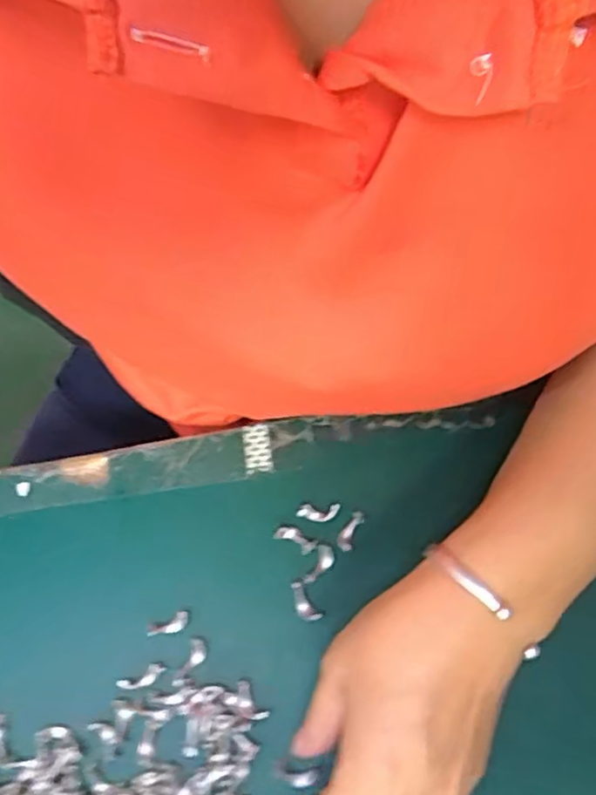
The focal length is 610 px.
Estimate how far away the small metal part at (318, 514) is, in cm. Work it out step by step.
Opposite edges: (295, 513), (337, 513)
True span ≈ 2.2 cm
Span in pixels = 337 − 295 = 42 px
Depth = focal length × true span ÷ span in pixels = 610 × 2.2 ÷ 42 = 32.0 cm
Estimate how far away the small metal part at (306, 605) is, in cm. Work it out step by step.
Opposite edges: (292, 583), (317, 620)
True span ≈ 2.2 cm
Span in pixels = √((317 − 292)² + (620 − 583)²) = 45 px
Depth = focal length × true span ÷ span in pixels = 610 × 2.2 ÷ 45 = 29.8 cm
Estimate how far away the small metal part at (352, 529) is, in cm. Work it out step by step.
Opposite edges: (359, 511), (341, 551)
True span ≈ 2.2 cm
Span in pixels = √((359 − 341)² + (551 − 511)²) = 44 px
Depth = focal length × true span ÷ span in pixels = 610 × 2.2 ÷ 44 = 30.5 cm
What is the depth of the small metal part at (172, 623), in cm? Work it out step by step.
Opposite edges: (147, 635), (189, 614)
True span ≈ 2.3 cm
Span in pixels = √((189 − 147)² + (635 − 614)²) = 47 px
Depth = focal length × true span ÷ span in pixels = 610 × 2.3 ÷ 47 = 29.9 cm
